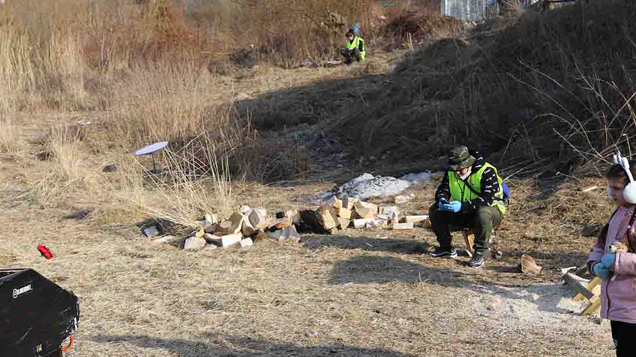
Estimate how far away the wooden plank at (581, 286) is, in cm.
769.3
